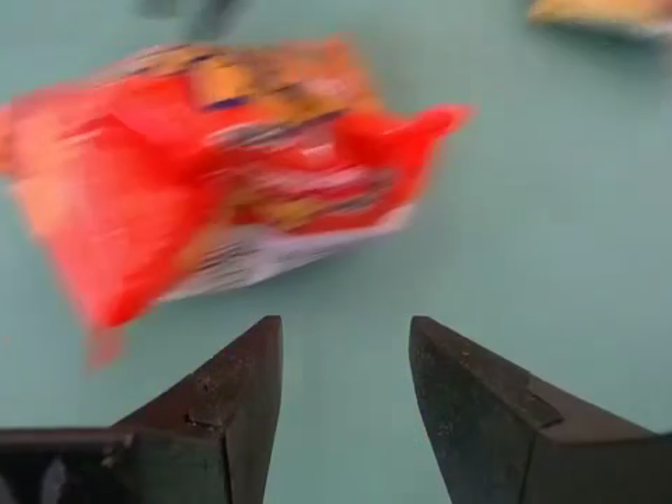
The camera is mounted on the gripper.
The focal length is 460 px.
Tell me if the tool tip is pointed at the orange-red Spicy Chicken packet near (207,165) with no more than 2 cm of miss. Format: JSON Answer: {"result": false}
